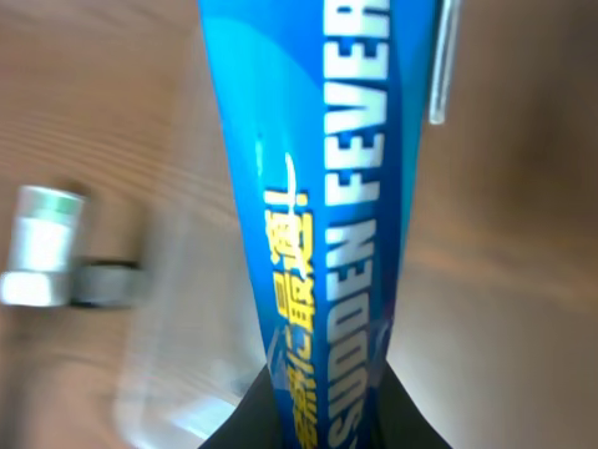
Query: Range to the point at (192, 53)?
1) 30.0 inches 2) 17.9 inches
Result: 2
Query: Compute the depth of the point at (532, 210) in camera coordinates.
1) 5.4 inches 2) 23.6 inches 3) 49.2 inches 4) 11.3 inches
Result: 4
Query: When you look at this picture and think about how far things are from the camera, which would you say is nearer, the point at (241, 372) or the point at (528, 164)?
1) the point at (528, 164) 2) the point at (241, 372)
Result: 1
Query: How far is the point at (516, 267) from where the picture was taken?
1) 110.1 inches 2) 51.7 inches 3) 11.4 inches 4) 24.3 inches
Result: 3
